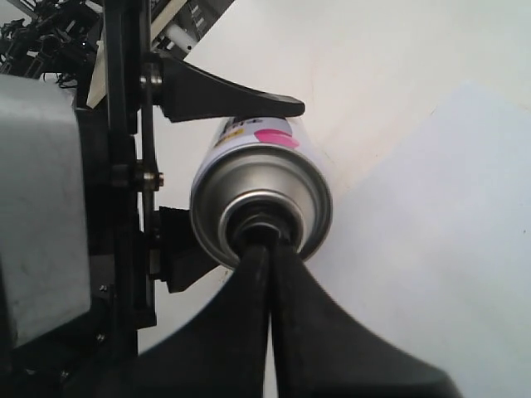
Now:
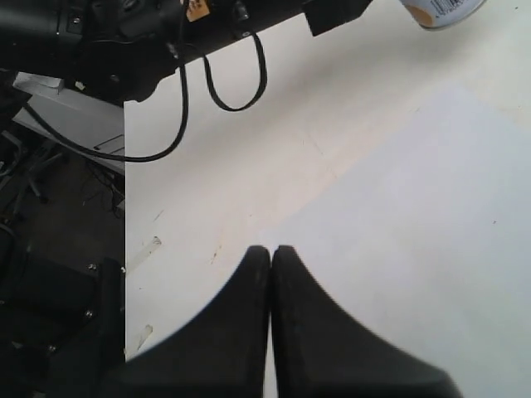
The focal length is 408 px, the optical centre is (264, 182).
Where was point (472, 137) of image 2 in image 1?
[494, 138]
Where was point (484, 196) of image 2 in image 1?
[512, 202]
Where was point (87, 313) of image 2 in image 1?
[98, 336]
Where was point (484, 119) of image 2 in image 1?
[506, 119]
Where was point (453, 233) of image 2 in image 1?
[479, 245]
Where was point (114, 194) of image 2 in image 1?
hidden
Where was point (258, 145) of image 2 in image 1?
hidden
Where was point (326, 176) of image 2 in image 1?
[338, 186]
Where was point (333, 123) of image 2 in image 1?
[342, 130]
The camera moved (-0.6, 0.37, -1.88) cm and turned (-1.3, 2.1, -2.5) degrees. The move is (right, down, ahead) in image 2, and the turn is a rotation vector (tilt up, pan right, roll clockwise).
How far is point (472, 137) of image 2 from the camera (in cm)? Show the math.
Match in image 1: (494, 138)
Lens distortion: small
Without the rotation = (494, 138) rotated by (1.3, -2.1, 2.5) degrees = (477, 139)
Disparity in x = 477 - 472 = 5 px, too small to triangulate
Estimated depth ≈ 29.6 cm
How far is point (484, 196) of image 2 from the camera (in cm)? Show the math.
Match in image 1: (512, 202)
Lens distortion: small
Without the rotation = (512, 202) rotated by (1.3, -2.1, 2.5) degrees = (491, 203)
Disparity in x = 491 - 484 = 7 px, too small to triangulate
Estimated depth ≈ 26.9 cm
